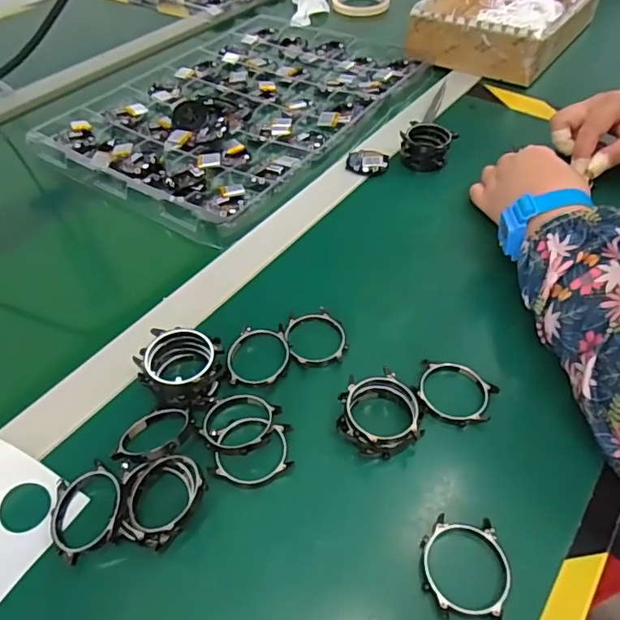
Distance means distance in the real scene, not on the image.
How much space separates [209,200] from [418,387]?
10.95 inches

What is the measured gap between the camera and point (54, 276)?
23.33 inches

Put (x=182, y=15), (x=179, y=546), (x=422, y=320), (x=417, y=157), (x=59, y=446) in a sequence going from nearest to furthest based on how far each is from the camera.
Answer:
(x=179, y=546), (x=59, y=446), (x=422, y=320), (x=417, y=157), (x=182, y=15)

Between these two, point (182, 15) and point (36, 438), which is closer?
point (36, 438)

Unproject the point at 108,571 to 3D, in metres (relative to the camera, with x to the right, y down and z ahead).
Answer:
(-0.110, 0.142, 0.275)

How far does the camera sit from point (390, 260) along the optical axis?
1.475 feet

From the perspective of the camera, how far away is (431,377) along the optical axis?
358 millimetres

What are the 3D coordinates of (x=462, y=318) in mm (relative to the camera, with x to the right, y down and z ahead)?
(119, 7, 404)

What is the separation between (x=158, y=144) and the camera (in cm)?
57.0

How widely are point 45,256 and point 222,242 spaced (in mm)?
251

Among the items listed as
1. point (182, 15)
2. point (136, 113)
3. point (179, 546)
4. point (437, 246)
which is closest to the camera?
point (179, 546)

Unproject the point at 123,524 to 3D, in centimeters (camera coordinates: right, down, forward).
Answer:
(-10.4, 11.9, 28.1)

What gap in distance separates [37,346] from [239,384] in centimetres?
35.8

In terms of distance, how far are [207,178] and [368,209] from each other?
6.66 inches

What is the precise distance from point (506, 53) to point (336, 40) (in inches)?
9.37

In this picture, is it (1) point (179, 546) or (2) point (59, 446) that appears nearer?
(1) point (179, 546)

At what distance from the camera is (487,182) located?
47.4 centimetres

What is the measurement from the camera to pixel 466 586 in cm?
27.1

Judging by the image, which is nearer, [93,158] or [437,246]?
[437,246]

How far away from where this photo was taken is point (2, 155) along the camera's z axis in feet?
2.251

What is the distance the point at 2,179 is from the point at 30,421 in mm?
480

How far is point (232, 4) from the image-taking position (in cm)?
86.0

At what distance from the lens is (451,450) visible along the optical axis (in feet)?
1.089
